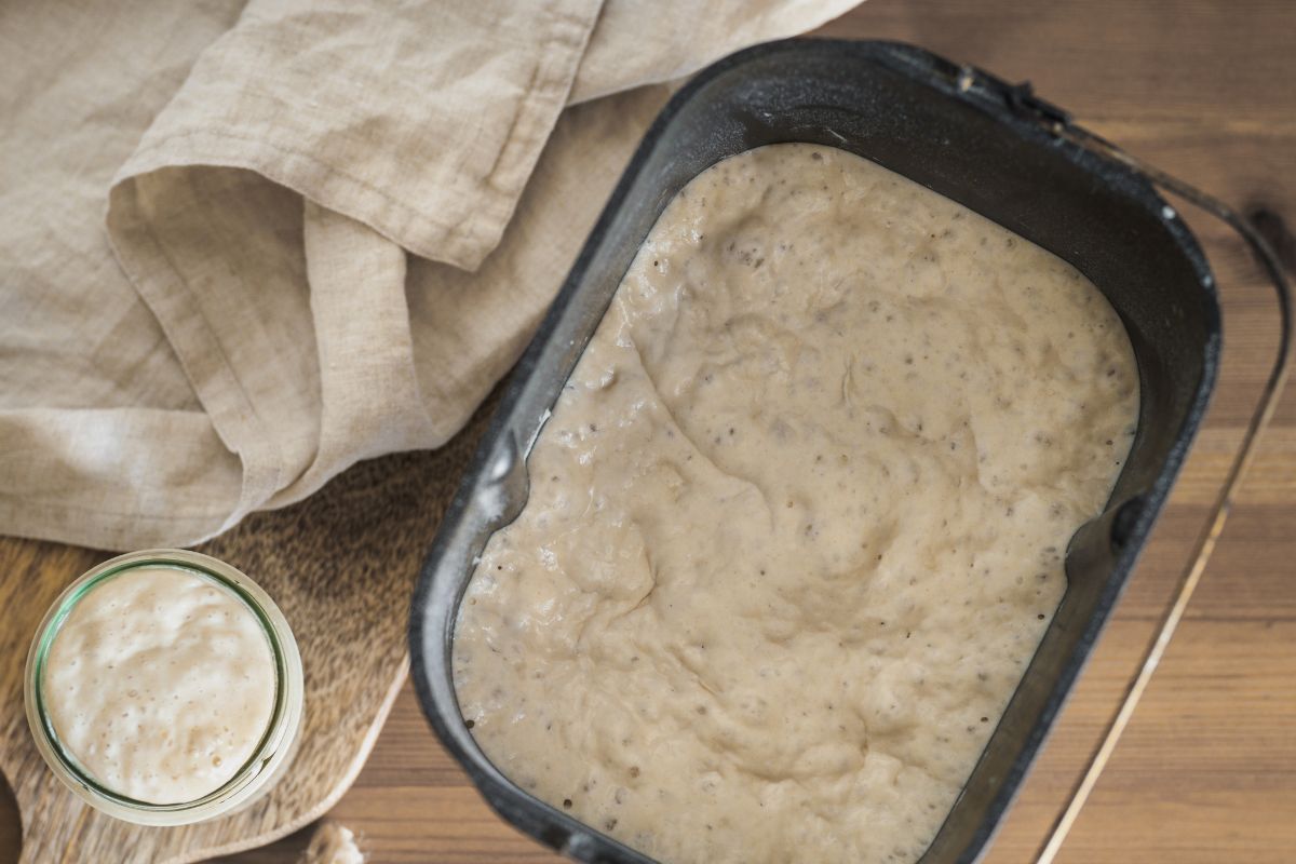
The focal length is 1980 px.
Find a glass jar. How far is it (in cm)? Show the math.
Pixel: (261, 754)
Endpoints: (26, 671), (300, 715)
Size in the image = √((300 − 26)² + (715 − 671)²) = 278 px
True size ≈ 6.9 cm
Depth = focal length × true size ÷ size in the image = 1980 × 6.9 ÷ 278 = 49.1 cm
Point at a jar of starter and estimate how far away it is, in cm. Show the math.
Pixel: (164, 689)
Endpoints: (45, 617), (286, 761)
Size in the image = √((286 − 45)² + (761 − 617)²) = 281 px
True size ≈ 7.1 cm
Depth = focal length × true size ÷ size in the image = 1980 × 7.1 ÷ 281 = 50.0 cm
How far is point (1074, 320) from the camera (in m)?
0.477
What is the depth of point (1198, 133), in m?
0.552
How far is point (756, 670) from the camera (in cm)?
47.1
